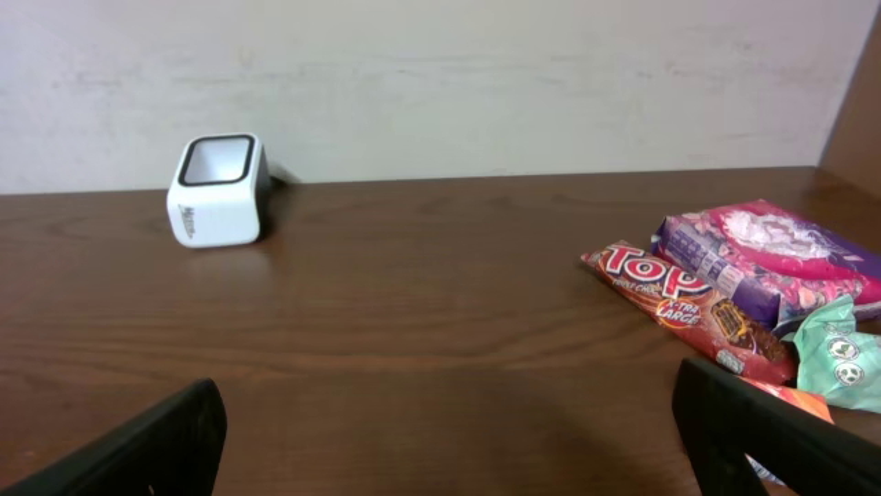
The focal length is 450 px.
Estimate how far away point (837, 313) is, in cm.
28.4
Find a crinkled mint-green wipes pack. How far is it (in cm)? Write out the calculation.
Pixel: (840, 352)
Edge pixels: (837, 299), (837, 405)
Size in pixels = 405 - 299 = 106 px
Actual size: about 6.7 cm
Depth = focal length * actual size / size in pixels = 450 * 6.7 / 106 = 28.4 cm
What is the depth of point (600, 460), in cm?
25.6
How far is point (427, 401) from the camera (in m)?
0.296
